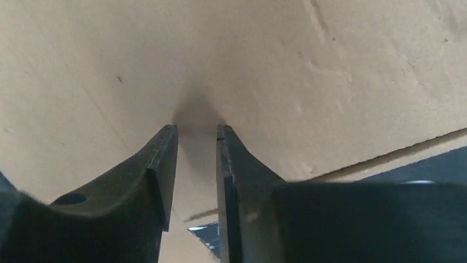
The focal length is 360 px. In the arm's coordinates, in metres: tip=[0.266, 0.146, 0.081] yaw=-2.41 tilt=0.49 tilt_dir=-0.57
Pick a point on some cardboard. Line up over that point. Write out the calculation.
Cardboard: pixel (333, 16)
Spot straight below the gripper: (194, 132)
Offset right in the image ≈ 0.051 m
Offset up in the image ≈ 0.048 m
Image right, in the arm's axes = (cos(yaw), sin(yaw)) = (cos(-2.41), sin(-2.41)) = (-0.744, -0.668)
Image up, in the arm's axes = (-sin(yaw), cos(yaw)) = (0.668, -0.744)
Move = offset right * image right + offset up * image up = 0.051 * (-0.744, -0.668) + 0.048 * (0.668, -0.744) = (-0.006, -0.070) m
Goal = tip + move = (0.266, 0.146) + (-0.006, -0.070) = (0.260, 0.076) m
Distance to move = sqrt((-0.006)^2 + (-0.070)^2) = 0.070 m
Lined up already (within 0.02 m)? 0.070 >= 0.02, so no
